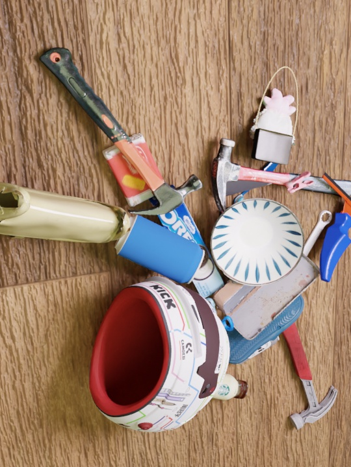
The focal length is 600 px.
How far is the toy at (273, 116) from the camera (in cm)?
115.1
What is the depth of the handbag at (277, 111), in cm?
111.8
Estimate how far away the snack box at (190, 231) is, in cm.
115.1
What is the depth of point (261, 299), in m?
1.159
